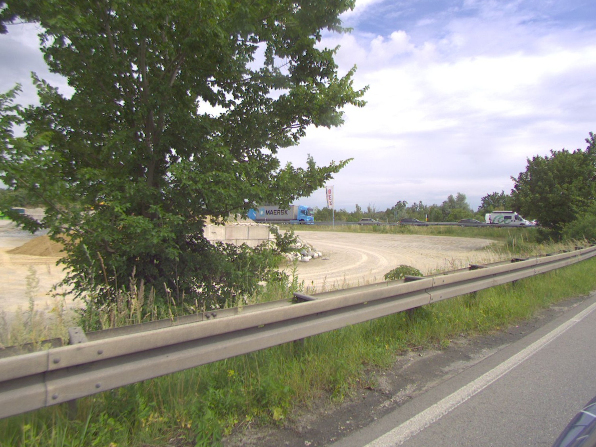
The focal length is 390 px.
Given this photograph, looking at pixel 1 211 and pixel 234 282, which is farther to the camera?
pixel 234 282

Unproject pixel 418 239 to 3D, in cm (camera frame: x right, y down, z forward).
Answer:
(1408, 183, 4714)

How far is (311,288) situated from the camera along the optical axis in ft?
55.2

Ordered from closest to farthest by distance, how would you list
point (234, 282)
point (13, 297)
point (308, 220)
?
point (13, 297)
point (234, 282)
point (308, 220)

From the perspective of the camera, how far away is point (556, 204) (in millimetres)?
36936

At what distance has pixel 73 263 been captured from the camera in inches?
166

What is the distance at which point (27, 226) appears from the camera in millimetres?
4083

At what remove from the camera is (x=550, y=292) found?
7683mm

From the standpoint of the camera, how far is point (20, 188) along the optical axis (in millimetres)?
3648

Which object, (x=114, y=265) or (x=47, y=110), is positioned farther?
(x=47, y=110)

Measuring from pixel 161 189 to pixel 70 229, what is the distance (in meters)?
1.17

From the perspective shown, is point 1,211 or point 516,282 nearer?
point 1,211

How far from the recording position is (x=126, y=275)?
16.7 ft

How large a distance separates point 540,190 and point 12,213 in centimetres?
3885

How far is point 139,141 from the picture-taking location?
5.38 m

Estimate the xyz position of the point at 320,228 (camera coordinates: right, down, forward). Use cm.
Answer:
(393, 78, 7042)

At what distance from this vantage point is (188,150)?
5343 mm

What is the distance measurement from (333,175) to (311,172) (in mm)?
395

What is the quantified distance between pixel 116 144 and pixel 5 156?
1.16 m

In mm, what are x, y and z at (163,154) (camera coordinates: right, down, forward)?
(-2022, -992, 5792)

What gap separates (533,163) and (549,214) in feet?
16.9

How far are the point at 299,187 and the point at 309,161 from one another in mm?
899

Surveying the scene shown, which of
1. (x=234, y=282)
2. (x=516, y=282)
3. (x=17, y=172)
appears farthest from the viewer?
(x=234, y=282)
